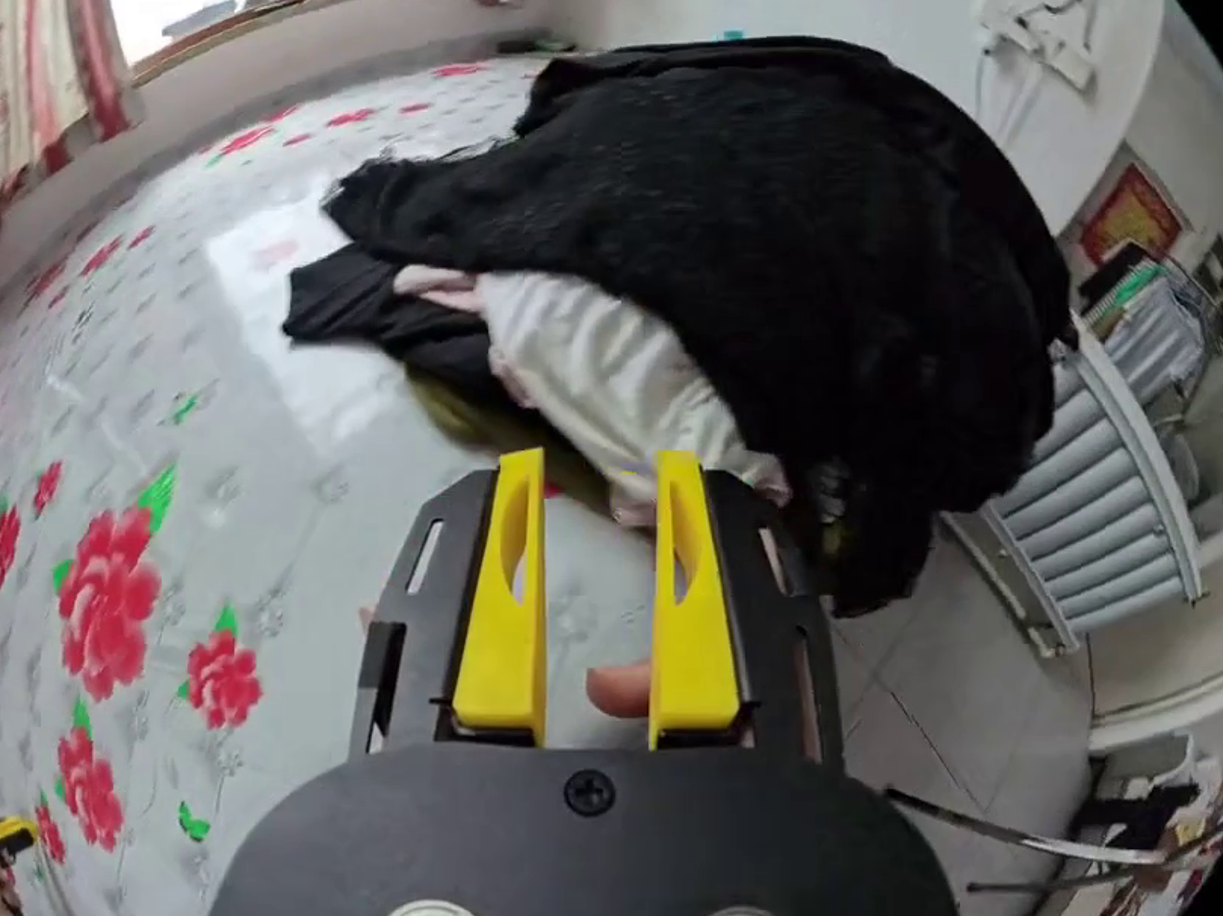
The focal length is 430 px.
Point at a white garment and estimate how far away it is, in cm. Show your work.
Pixel: (605, 372)
Edge pixels: (570, 440), (683, 346)
Size in the image = √((683 − 570)² + (440 − 346)²) = 147 px
Physical size ≈ 10.8 cm
Depth = focal length × physical size ÷ size in the image = 430 × 10.8 ÷ 147 = 31.6 cm
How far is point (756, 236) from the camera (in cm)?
25.6
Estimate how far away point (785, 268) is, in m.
0.252
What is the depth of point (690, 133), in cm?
28.3
